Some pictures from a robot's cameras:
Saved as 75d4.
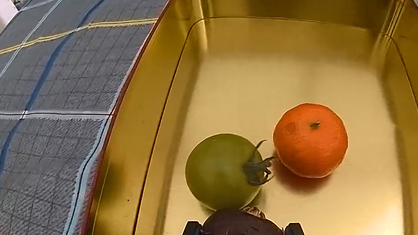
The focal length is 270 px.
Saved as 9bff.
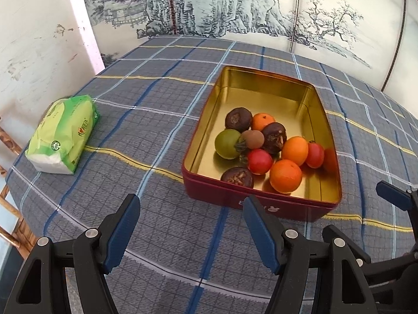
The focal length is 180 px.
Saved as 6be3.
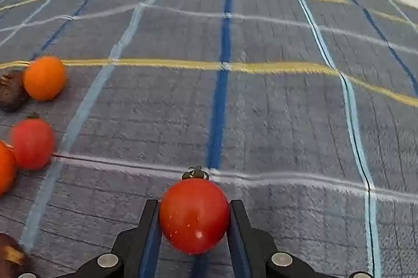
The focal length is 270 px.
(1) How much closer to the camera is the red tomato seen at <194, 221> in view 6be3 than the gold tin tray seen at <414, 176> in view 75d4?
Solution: 0.046 meters
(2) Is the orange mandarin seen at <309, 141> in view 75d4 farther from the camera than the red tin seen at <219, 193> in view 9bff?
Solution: no
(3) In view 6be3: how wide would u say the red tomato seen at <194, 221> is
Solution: 0.030 meters
